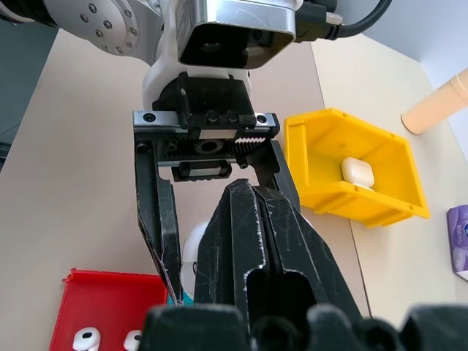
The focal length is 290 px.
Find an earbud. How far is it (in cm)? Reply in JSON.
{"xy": [82, 339], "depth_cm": 20.4}
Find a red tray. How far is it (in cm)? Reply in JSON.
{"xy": [111, 303], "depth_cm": 22.8}
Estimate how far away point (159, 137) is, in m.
0.14
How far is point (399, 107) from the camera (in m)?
0.58
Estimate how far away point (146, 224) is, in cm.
12.0
